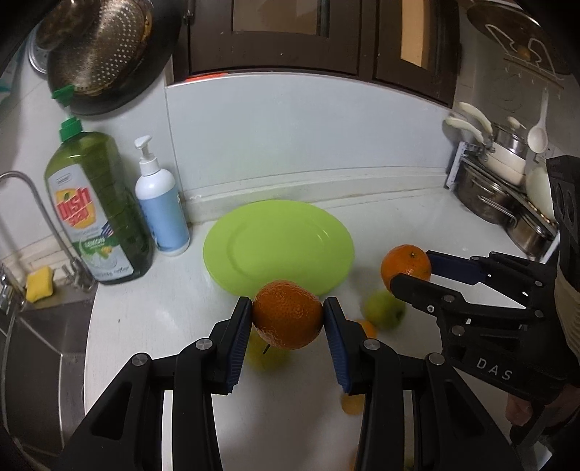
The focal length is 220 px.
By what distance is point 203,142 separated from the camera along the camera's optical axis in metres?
0.312

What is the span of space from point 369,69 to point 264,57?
0.780ft

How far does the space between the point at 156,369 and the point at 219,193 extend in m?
0.354

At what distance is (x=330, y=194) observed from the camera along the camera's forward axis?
0.451 metres

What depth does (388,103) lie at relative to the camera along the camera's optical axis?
35.5 cm

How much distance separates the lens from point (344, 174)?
17.41 inches

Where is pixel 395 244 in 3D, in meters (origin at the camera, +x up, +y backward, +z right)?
(0.003, -0.361, 0.192)

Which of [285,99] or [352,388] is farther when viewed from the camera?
[285,99]

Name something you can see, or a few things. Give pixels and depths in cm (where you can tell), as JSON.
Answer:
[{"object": "rack", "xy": [523, 200]}, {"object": "green apple", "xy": [384, 310], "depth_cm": 21.8}, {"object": "green dish soap bottle", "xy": [95, 213]}, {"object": "sink", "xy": [33, 348]}, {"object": "white pump bottle", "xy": [162, 213], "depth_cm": 26.7}, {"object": "green plate", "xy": [278, 246], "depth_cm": 34.2}]

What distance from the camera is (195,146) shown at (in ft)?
1.021

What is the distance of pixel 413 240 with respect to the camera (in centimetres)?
37.0

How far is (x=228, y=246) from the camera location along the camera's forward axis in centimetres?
32.9

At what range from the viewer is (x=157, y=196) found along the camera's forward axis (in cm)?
25.0

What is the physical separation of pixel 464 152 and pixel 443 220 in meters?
0.267

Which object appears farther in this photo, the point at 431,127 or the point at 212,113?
the point at 431,127

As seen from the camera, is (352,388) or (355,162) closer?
(352,388)

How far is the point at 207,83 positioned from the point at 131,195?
0.651ft

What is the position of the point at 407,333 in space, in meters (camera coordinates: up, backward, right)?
(-0.109, -0.235, 0.152)
